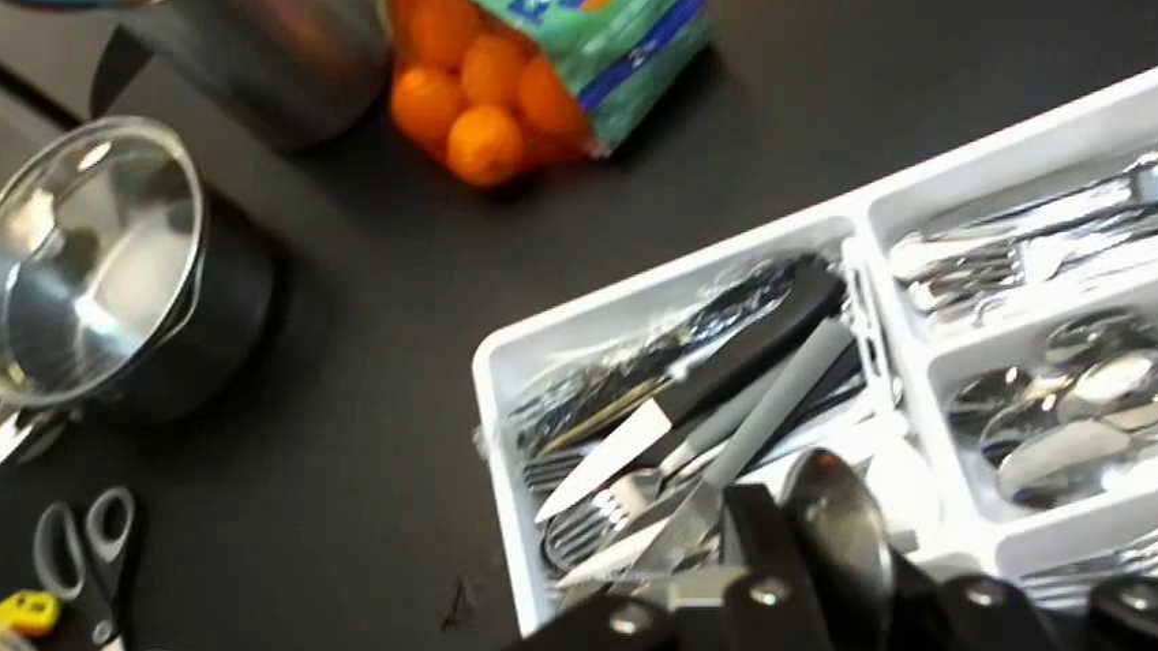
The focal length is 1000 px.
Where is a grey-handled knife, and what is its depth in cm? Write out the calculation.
Location: (692, 523)
Endpoints: (648, 577), (842, 324)
Size in pixels = sqrt((842 - 648)^2 + (577 - 324)^2) = 319 px
Actual size: about 16.1 cm
Distance = focal length * actual size / size in pixels = 1000 * 16.1 / 319 = 50.5 cm
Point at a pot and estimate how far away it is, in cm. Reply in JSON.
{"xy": [115, 287], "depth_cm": 68.9}
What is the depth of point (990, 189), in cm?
51.3
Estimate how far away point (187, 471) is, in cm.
67.2
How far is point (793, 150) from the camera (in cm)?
58.3
